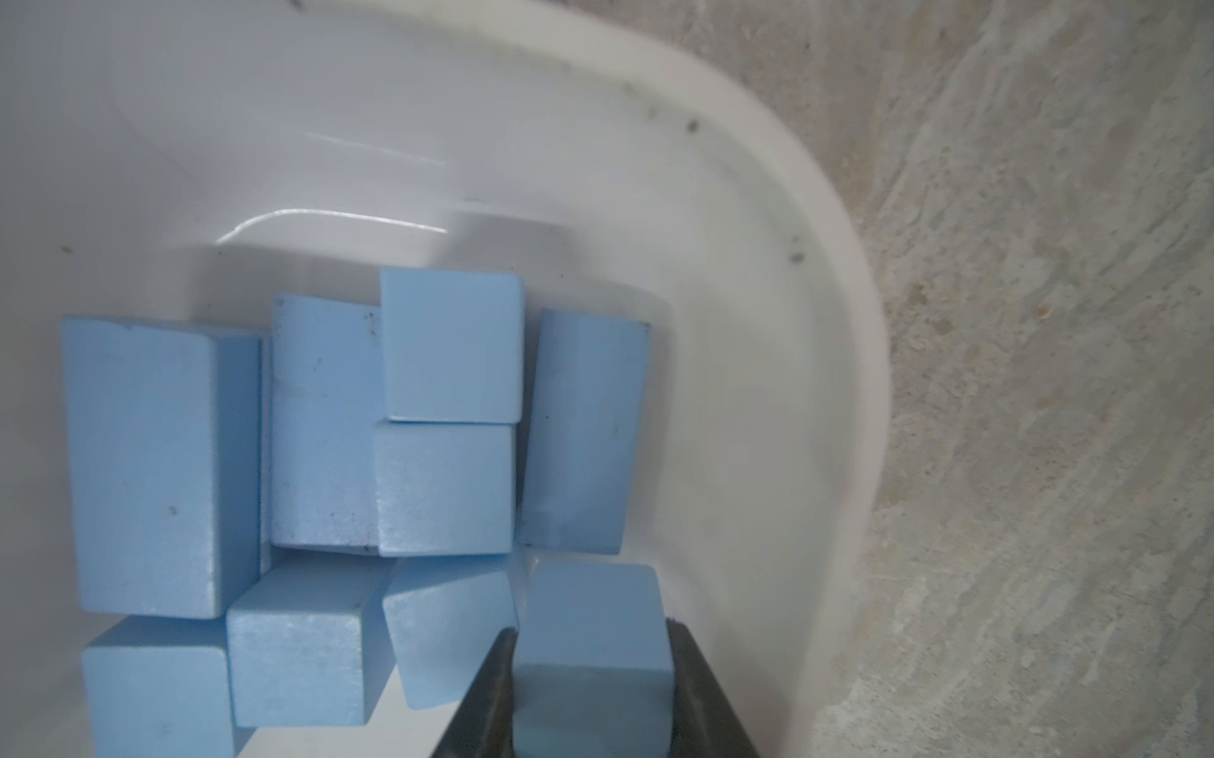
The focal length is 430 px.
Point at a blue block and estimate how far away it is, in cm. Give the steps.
Pixel: (162, 393)
Endpoints: (158, 615), (160, 322)
Size in pixels = √((160 - 158)² + (615 - 322)²) = 293 px
True size ≈ 6.2 cm
Depth = focal length × true size / size in pixels = 430 × 6.2 / 293 = 9.1 cm
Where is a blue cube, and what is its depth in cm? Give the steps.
Pixel: (592, 651)
Endpoints: (513, 660), (672, 660)
Size in pixels = 672 - 513 = 159 px
True size ≈ 2.8 cm
Depth = focal length × true size / size in pixels = 430 × 2.8 / 159 = 7.6 cm
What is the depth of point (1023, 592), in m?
0.156
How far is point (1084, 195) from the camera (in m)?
0.133
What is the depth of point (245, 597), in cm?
10.3
